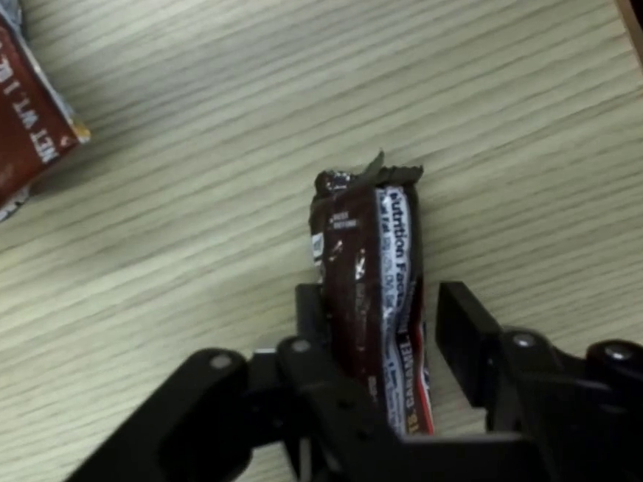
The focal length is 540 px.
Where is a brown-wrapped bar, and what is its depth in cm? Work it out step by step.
Pixel: (366, 208)
Endpoints: (323, 296), (423, 292)
Span in the image = √((423 − 323)² + (296 − 292)²) = 100 px
True span ≈ 3.1 cm
Depth = focal length × true span / span in the image = 540 × 3.1 / 100 = 16.7 cm
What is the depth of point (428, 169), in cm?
18.3
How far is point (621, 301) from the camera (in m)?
0.18
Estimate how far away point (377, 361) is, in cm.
15.4
